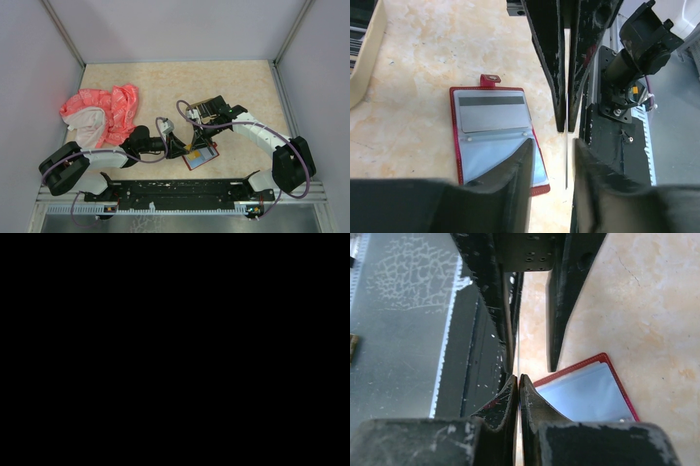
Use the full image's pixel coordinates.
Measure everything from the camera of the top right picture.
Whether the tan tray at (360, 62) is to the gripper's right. No.
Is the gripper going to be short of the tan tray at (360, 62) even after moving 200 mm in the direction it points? No.
